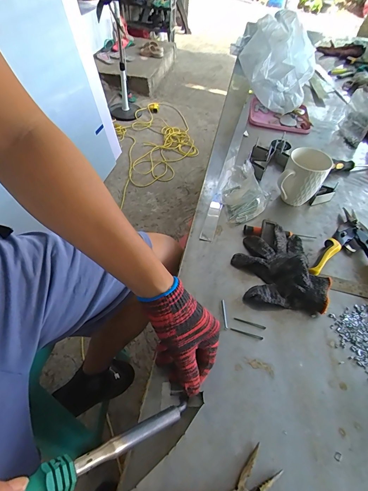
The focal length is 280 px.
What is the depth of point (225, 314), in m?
0.441
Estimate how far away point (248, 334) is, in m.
0.424
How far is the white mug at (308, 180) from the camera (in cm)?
59.7
